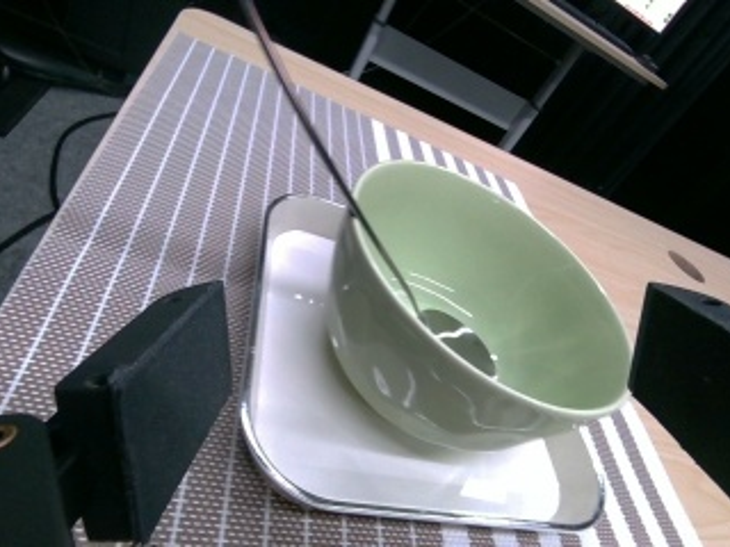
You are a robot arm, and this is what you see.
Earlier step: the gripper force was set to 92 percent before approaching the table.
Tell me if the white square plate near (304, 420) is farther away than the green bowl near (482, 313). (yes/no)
No.
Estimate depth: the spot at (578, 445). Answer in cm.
About 21.2 centimetres.
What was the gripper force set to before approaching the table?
The gripper force was set to 92 percent.
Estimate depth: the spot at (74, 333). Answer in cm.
About 16.6 centimetres.
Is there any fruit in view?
No, there isn't any.
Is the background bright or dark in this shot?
The background is mostly dark, with a small bright patch at the top right.
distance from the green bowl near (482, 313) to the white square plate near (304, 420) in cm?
About 10.5 centimetres.
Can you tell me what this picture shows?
A green bowl with a long thin-handled utensil in it sits on a white tray with a dark rim, on a striped placemat on a wooden table, with dark gripper fingers at either side.
